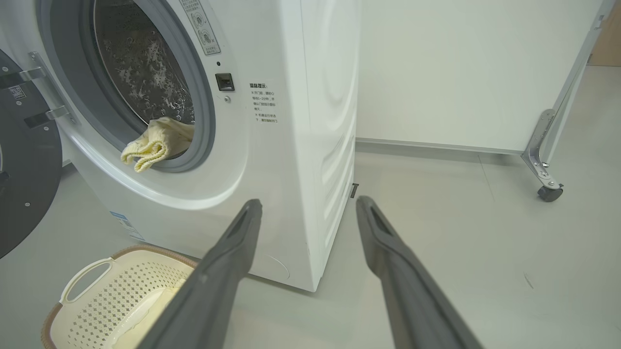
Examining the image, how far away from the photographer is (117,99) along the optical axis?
1.595ft

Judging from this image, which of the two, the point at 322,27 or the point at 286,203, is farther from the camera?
the point at 286,203

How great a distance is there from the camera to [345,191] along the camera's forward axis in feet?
2.258

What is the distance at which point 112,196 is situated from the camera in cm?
55.6

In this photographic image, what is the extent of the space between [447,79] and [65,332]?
43.47 inches

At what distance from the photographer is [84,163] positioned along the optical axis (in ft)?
1.672

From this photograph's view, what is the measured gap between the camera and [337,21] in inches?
14.50

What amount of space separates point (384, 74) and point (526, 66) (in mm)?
402

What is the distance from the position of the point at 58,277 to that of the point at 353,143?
2.937 feet

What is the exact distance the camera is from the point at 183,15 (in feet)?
0.874

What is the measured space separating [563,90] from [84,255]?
4.961 feet

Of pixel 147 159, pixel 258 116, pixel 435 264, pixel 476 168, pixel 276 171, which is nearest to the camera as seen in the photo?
pixel 258 116

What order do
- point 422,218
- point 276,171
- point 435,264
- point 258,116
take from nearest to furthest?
1. point 258,116
2. point 276,171
3. point 435,264
4. point 422,218

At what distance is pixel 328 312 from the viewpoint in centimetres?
50.7

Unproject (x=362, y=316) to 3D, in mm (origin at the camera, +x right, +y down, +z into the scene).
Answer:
(108, 295, 495)

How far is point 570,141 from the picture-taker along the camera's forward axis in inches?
37.15

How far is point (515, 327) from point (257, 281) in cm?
54.6

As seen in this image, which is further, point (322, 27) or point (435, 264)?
point (435, 264)

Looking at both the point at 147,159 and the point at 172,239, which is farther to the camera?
the point at 172,239

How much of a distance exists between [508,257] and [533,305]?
0.119 meters

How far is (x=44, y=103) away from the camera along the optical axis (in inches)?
16.34

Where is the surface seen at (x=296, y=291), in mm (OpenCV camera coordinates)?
(-32, 269, 548)

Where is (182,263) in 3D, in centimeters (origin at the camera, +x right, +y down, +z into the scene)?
(-26.5, 18.5, 49.0)
